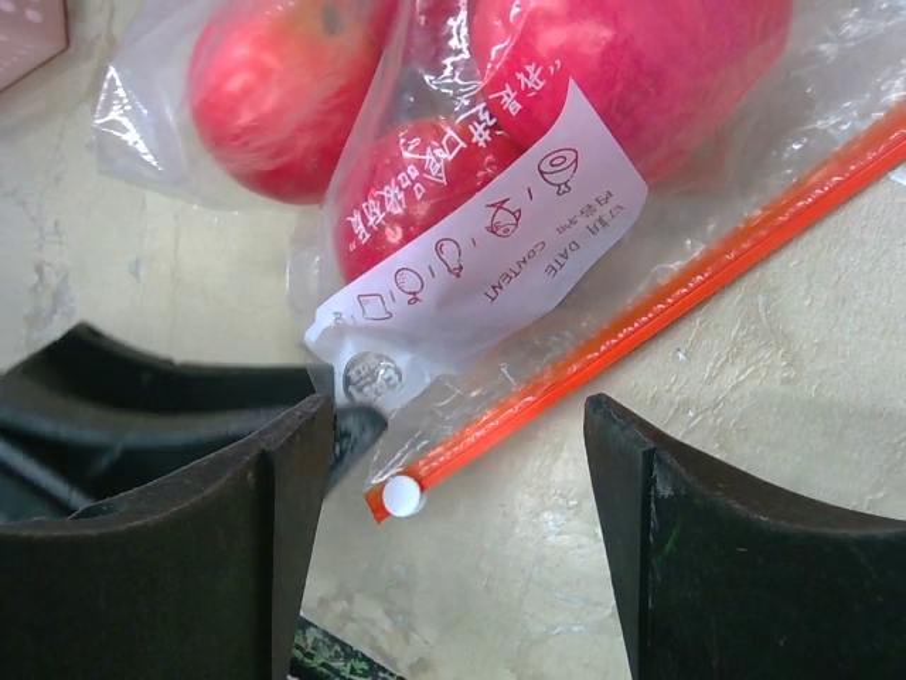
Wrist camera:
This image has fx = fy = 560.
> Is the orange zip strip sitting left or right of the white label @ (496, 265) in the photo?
right
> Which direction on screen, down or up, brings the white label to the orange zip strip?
up
